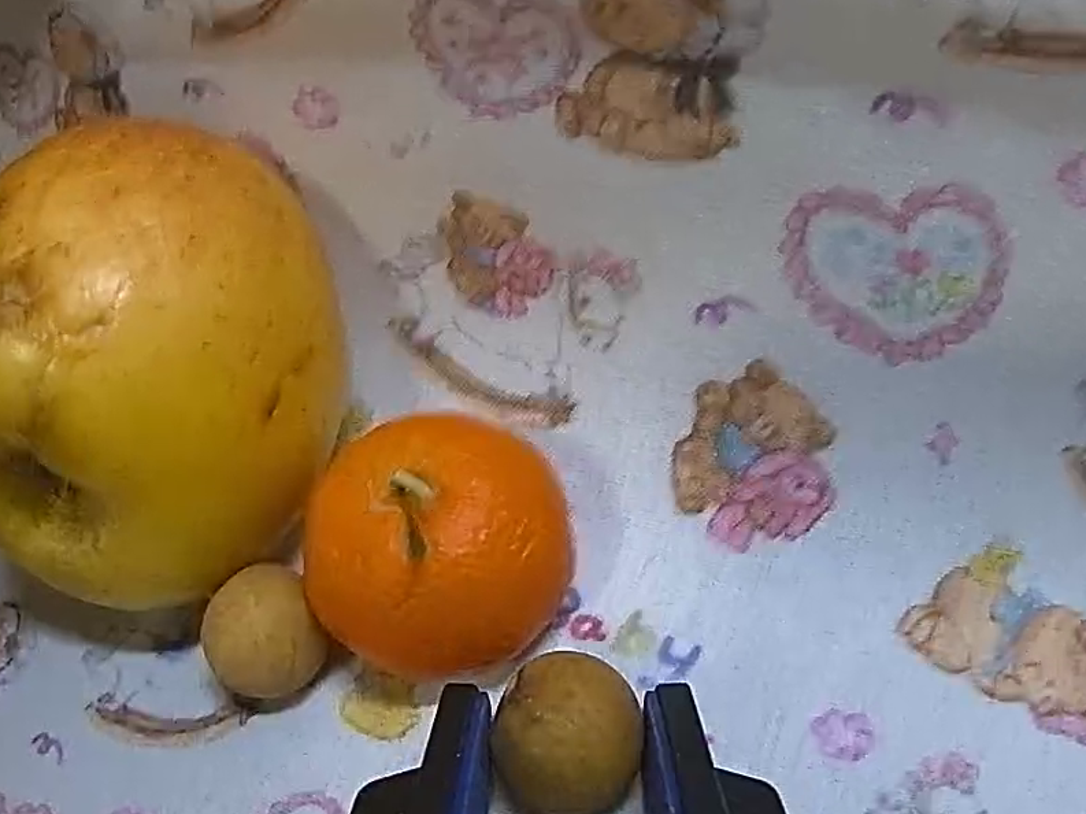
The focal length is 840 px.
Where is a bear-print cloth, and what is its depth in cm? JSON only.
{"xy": [978, 391], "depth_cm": 12.8}
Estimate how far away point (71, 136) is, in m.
0.120
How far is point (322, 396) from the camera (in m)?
0.143
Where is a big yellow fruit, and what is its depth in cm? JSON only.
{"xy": [125, 363], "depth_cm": 11.0}
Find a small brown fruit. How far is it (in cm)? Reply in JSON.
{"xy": [567, 757], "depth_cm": 11.3}
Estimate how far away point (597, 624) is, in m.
0.148
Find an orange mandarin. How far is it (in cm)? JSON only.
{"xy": [437, 544], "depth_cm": 12.2}
